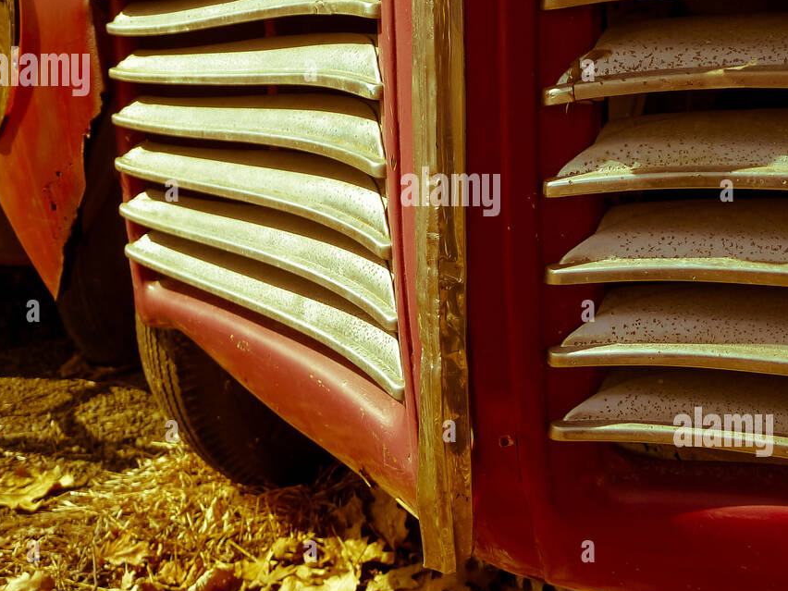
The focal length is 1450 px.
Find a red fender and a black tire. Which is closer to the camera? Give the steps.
Red fender: at (67, 9), depth ≈ 132.0 cm
Black tire: at (100, 267), depth ≈ 158.2 cm
Compare the depths: 132.0 < 158.2
Closer to the camera: red fender
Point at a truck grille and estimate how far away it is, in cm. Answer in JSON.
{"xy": [264, 126], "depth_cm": 110.8}
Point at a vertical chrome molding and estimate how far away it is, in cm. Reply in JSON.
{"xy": [441, 251], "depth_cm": 93.0}
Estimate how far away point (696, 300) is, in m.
0.918
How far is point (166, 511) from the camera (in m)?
1.433
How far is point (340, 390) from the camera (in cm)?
106.0
